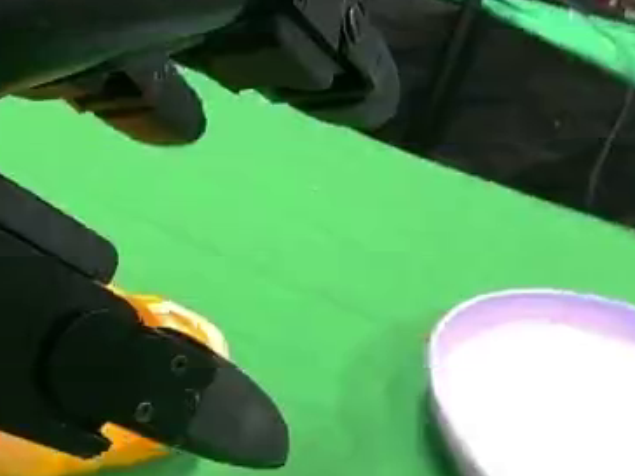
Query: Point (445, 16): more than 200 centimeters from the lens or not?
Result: No
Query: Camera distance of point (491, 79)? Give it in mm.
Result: 984 millimeters
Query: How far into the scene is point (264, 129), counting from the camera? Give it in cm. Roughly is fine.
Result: 52 centimeters
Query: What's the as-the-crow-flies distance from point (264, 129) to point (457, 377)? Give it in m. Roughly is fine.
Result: 0.29 meters
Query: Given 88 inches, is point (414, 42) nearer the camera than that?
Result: Yes
